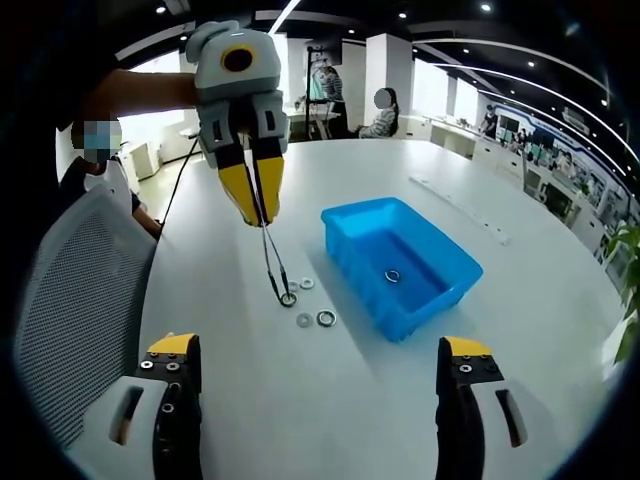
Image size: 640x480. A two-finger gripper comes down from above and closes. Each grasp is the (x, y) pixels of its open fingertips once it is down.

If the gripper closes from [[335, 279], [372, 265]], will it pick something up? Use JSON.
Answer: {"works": true}

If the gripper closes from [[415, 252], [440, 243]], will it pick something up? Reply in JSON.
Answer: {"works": true}

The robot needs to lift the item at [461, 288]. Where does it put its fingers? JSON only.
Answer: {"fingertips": [[330, 277], [374, 265]]}

